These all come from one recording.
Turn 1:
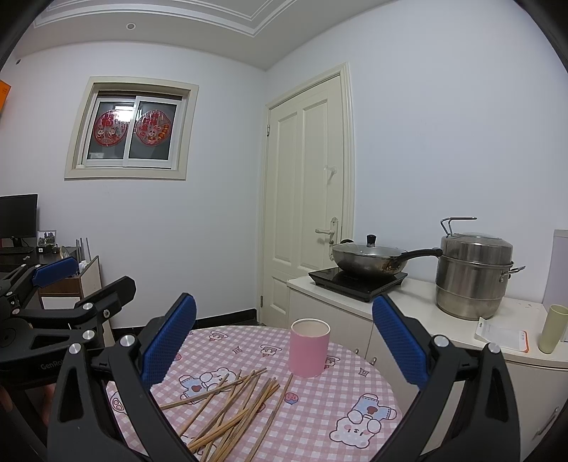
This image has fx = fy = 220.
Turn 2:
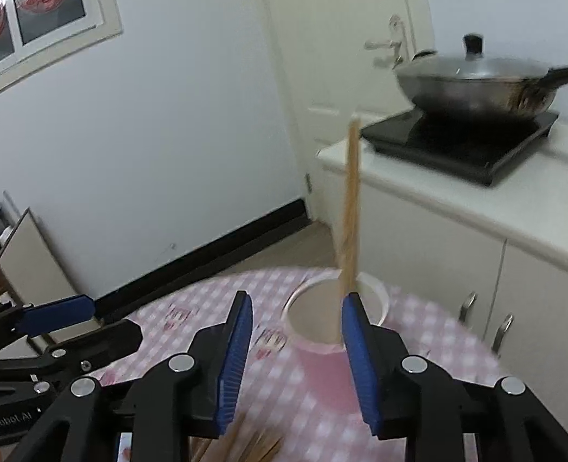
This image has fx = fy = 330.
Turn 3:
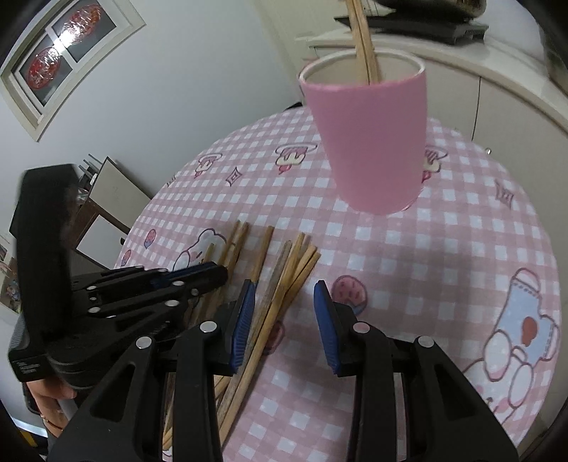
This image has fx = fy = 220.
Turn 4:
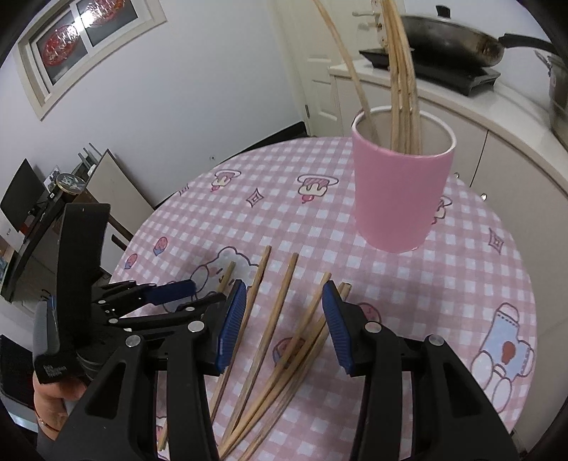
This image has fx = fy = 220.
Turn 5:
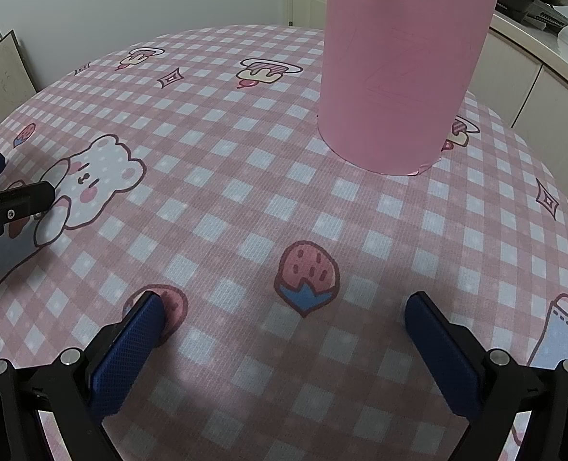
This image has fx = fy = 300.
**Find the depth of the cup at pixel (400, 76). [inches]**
~4.1 inches

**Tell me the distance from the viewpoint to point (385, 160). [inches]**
~5.7 inches

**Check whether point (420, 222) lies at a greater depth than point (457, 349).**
yes

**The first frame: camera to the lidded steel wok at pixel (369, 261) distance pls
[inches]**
~27.4 inches

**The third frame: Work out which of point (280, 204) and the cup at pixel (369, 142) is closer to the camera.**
the cup at pixel (369, 142)

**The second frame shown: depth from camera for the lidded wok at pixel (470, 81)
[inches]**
~15.2 inches

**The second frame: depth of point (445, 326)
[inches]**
~12.5 inches

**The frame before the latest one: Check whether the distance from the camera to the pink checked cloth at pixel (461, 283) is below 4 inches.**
no

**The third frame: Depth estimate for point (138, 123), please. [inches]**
~41.5 inches

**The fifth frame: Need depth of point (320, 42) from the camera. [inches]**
~9.6 inches

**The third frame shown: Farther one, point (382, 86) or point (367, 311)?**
point (367, 311)

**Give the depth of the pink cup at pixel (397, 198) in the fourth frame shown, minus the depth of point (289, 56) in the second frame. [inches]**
-49.0 inches

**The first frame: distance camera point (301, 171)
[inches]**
~59.1 inches

